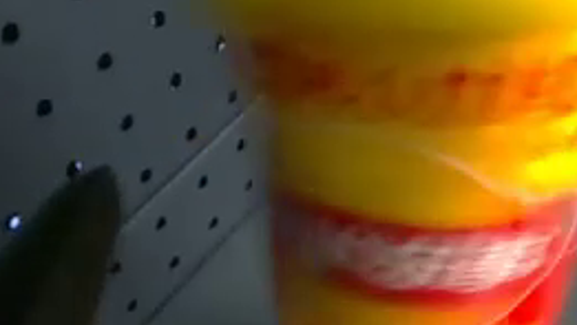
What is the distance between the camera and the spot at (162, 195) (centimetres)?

28.4 cm

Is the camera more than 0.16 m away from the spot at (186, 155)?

yes

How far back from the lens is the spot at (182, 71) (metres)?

0.278 m

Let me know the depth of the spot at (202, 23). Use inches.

11.0 in

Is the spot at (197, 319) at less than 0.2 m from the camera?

no

